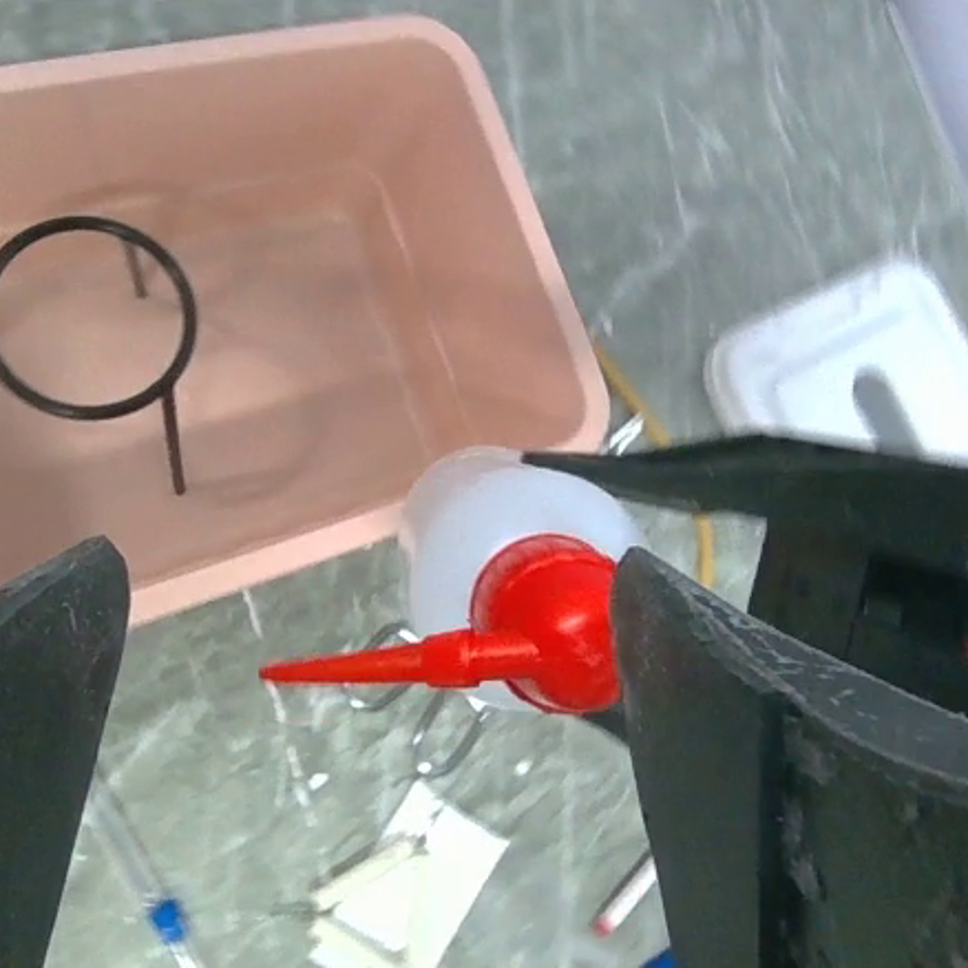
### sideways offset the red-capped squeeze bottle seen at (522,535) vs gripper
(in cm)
right: 3.0

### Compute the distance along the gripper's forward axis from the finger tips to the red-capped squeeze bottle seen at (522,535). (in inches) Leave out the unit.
1.2

